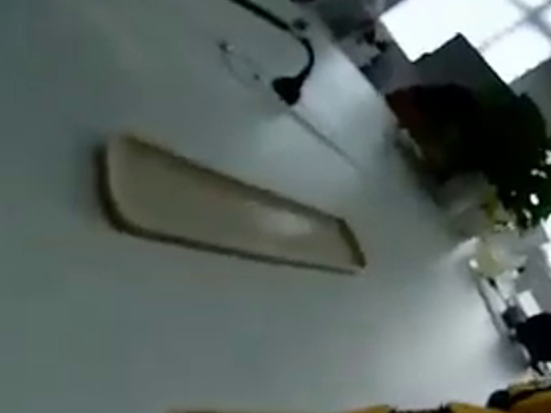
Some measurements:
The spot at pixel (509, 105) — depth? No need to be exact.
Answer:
88 centimeters.
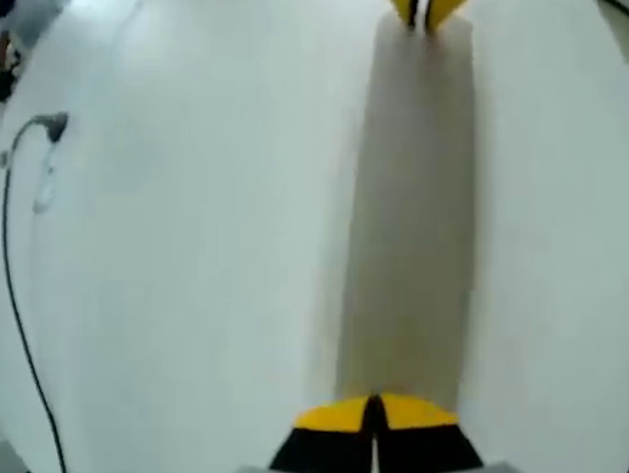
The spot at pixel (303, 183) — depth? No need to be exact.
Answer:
16 centimeters.
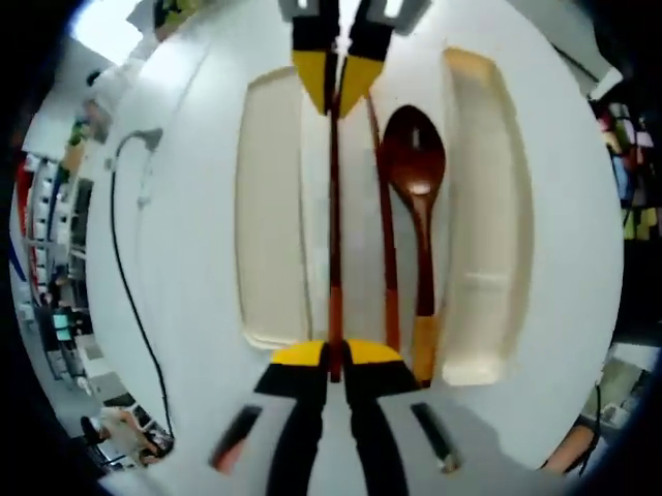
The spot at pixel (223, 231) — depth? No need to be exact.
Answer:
16 centimeters.
